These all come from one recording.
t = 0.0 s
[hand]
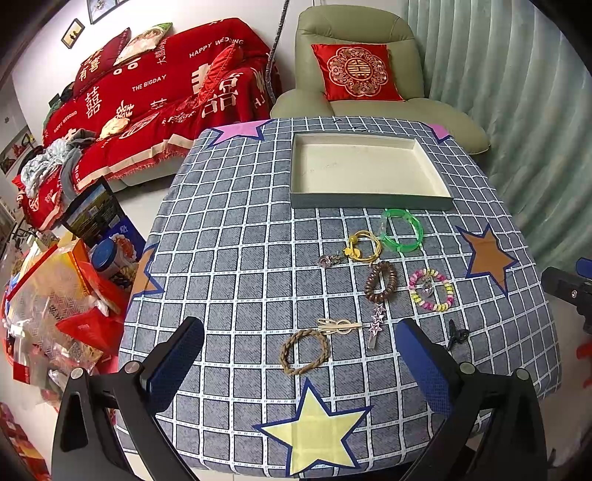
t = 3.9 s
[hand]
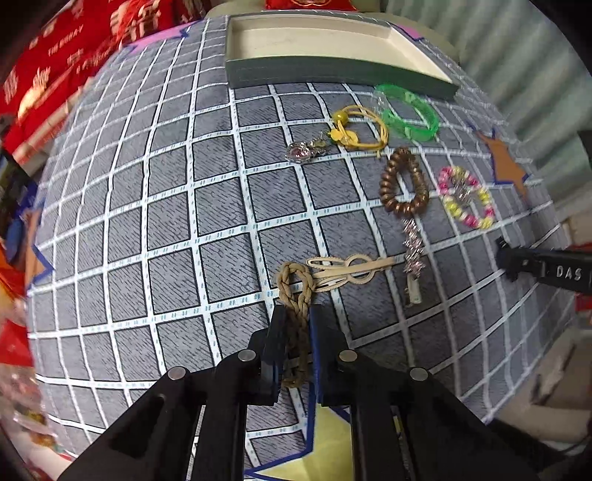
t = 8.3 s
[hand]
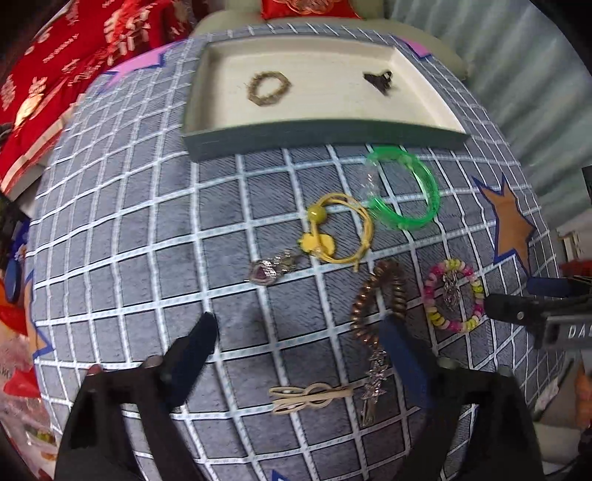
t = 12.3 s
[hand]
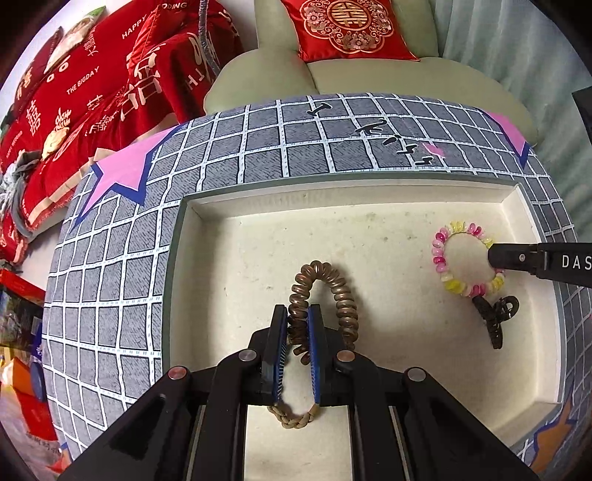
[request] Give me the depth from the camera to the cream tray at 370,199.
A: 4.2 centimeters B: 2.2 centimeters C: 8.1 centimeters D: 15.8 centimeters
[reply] D
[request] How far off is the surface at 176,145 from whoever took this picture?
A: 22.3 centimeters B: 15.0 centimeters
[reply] A
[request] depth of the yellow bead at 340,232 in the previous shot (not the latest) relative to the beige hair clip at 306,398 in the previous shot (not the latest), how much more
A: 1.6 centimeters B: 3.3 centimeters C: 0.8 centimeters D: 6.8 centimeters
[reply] B
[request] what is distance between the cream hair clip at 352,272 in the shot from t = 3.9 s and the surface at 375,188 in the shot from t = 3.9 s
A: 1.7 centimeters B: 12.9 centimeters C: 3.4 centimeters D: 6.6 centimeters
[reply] D
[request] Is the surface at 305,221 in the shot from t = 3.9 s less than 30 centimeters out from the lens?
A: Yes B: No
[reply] A
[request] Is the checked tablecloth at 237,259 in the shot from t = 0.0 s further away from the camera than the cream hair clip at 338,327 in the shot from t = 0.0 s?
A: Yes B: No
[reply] A
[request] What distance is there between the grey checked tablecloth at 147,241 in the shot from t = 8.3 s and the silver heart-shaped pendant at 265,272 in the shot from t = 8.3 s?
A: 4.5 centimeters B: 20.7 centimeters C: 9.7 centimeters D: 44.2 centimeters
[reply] C
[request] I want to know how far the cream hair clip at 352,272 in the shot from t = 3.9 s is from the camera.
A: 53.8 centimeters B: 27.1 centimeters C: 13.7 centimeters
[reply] C
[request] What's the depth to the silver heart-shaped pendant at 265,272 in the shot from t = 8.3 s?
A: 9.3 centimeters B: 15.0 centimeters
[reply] B
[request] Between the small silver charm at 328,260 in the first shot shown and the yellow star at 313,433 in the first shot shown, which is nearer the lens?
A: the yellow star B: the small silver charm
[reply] A
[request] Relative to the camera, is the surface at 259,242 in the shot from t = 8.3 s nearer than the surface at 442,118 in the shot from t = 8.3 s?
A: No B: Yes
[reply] B
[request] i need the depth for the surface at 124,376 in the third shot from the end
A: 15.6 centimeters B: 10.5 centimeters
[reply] B
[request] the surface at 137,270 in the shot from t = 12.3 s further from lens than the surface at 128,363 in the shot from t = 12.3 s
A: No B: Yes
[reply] B
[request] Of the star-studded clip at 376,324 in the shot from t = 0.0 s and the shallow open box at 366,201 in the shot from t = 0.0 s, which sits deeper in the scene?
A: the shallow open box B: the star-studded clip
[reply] A
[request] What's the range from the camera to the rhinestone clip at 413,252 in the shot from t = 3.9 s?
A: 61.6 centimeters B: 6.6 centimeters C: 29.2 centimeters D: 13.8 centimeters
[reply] D
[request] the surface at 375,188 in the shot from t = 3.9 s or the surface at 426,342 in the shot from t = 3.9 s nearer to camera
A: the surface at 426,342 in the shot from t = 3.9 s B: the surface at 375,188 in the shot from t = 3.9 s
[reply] A
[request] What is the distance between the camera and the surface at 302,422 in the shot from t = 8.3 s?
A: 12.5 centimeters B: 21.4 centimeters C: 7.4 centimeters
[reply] A
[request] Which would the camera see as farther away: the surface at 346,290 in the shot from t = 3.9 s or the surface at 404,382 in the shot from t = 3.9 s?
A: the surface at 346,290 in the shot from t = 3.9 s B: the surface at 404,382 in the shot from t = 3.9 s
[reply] A
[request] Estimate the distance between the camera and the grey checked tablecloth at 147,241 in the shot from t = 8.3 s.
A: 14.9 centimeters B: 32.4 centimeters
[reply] A
